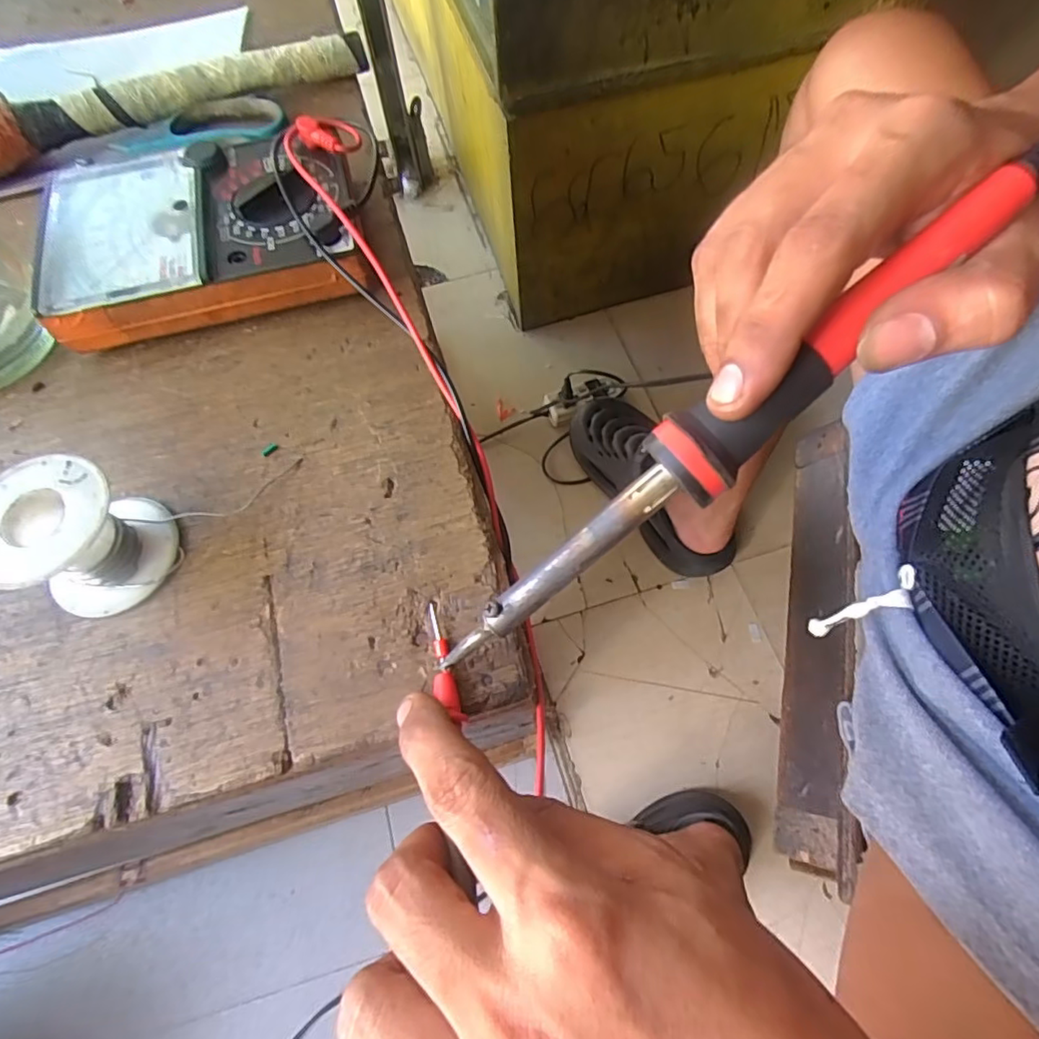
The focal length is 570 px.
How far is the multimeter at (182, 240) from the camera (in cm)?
29.0
